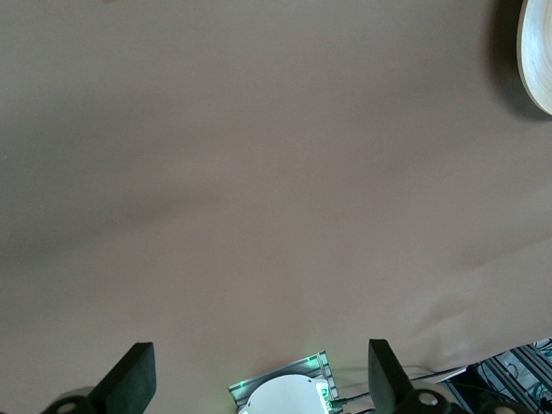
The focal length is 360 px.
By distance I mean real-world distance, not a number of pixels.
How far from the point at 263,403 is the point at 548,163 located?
0.655 meters

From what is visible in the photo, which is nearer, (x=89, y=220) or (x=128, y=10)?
(x=128, y=10)

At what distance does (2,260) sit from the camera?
1.539 feet

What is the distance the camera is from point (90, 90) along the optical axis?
404 millimetres

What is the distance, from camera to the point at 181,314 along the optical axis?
56.9cm

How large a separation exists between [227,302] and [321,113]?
325 millimetres

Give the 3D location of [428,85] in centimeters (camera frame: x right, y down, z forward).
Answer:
(20.8, -16.6, 48.5)

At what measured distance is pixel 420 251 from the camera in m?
0.619

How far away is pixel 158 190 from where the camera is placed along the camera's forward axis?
0.471 m

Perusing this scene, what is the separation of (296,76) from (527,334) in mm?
806

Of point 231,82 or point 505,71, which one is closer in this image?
point 231,82

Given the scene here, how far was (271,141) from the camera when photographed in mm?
474

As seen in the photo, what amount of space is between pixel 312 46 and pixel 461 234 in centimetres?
41.6

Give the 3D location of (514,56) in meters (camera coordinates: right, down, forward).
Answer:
(0.334, -0.211, 0.495)

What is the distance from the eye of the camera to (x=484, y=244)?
0.647m

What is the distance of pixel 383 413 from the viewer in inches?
4.85

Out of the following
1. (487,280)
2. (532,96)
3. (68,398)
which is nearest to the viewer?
(68,398)

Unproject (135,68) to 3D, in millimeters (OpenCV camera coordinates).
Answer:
(-155, -153, 403)

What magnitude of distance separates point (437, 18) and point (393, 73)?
83mm

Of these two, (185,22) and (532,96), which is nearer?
(185,22)

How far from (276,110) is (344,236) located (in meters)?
0.229

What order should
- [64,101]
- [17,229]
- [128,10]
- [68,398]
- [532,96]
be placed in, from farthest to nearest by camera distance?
[532,96], [17,229], [64,101], [128,10], [68,398]

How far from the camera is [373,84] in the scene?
0.468 meters
